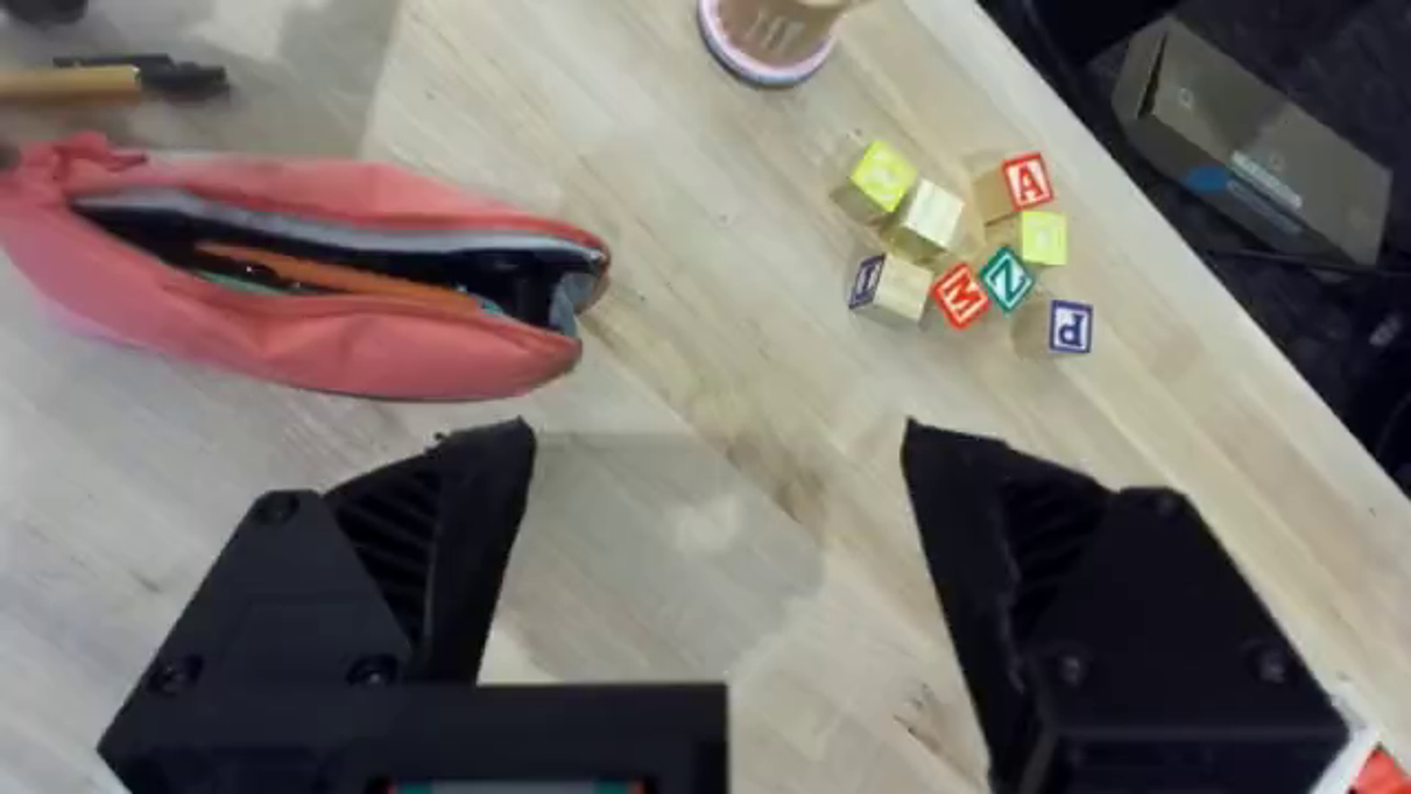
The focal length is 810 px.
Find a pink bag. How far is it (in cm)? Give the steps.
Position in the image: (336, 276)
Edges: (286, 382), (310, 162)
Apparent span = √((310 − 286)² + (382 − 162)²) = 221 px
Real span ≈ 8.6 cm
Distance = focal length × real span / apparent span = 810 × 8.6 / 221 = 31.5 cm
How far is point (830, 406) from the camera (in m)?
0.450
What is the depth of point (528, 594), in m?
0.396
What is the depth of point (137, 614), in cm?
34.8
